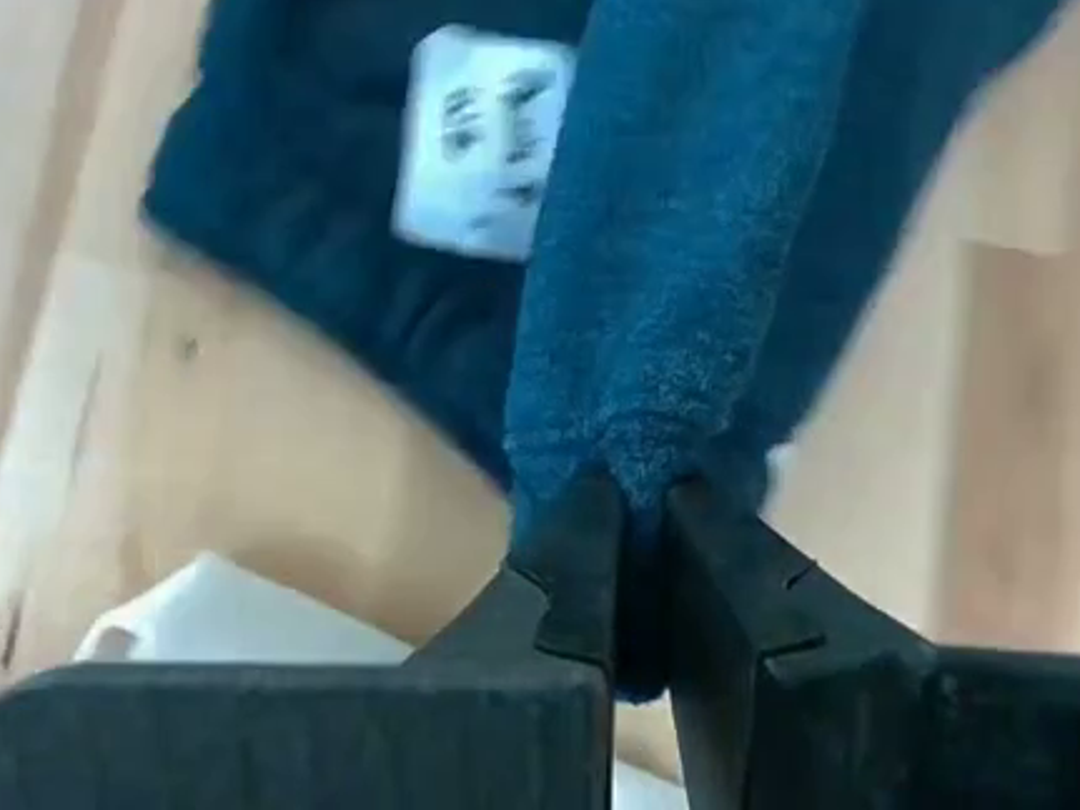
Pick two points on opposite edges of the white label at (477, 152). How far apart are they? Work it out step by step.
Actual size ≈ 5.5 cm
Edge pixels: (459, 255), (498, 35)
Apparent size = √((498 − 459)² + (255 − 35)²) = 223 px
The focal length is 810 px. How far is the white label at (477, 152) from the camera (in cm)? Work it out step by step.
Distance from the camera = focal length × actual size ÷ apparent size = 810 × 5.5 ÷ 223 = 20.0 cm
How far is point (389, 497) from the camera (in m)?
0.190
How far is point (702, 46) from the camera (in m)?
0.134
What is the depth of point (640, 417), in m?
0.105
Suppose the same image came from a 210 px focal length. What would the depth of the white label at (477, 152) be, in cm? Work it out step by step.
Distance from the camera = focal length × actual size ÷ apparent size = 210 × 5.5 ÷ 223 = 5.2 cm
